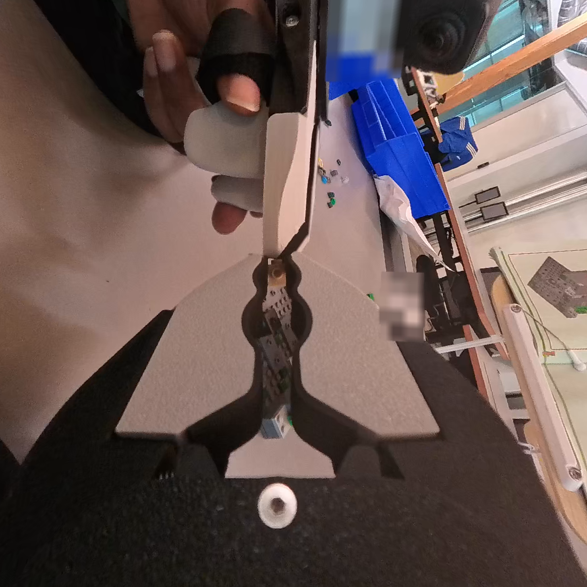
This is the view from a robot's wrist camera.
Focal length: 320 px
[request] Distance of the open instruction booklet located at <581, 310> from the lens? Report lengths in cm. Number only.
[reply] 43.6
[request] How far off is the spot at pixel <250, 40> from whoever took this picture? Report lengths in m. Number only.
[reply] 0.124
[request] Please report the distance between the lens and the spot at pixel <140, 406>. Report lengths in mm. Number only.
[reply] 68
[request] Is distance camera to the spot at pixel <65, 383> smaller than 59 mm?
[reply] no
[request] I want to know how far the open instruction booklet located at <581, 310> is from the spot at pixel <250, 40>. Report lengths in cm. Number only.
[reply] 50.9
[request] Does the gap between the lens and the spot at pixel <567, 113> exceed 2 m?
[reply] yes
